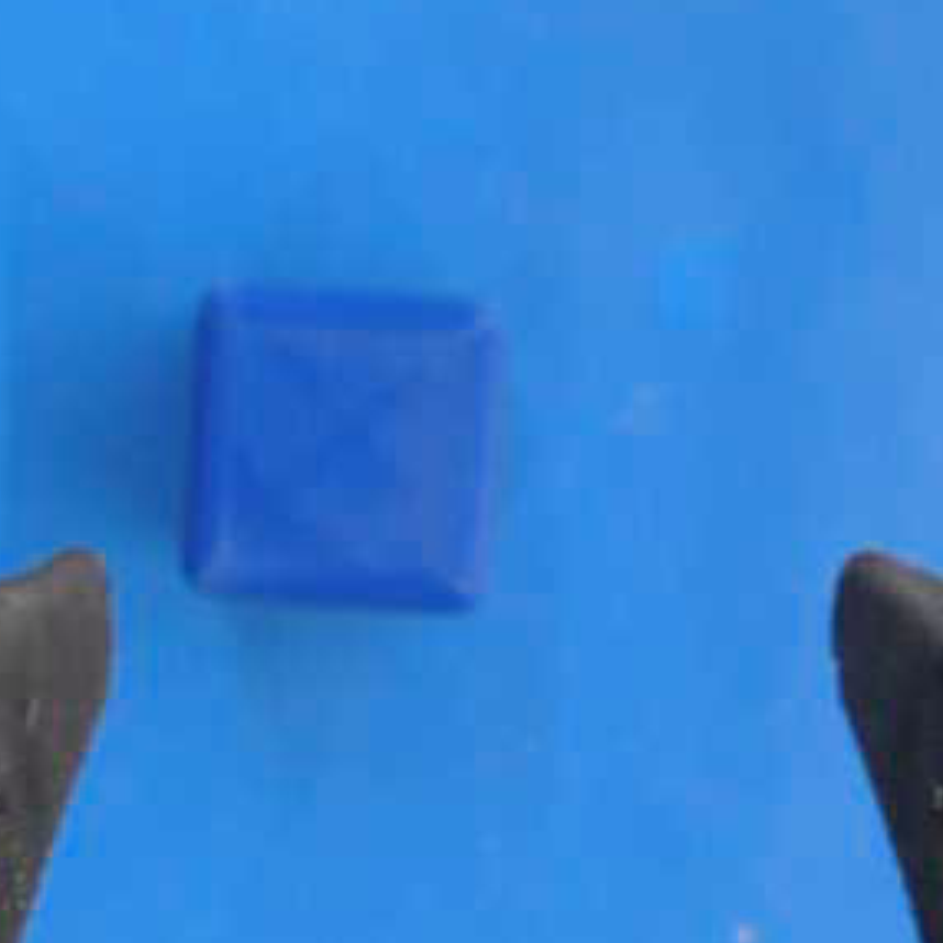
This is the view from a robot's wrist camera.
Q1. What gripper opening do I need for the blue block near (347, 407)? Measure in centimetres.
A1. 3.4

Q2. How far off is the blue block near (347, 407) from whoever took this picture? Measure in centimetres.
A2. 24.6

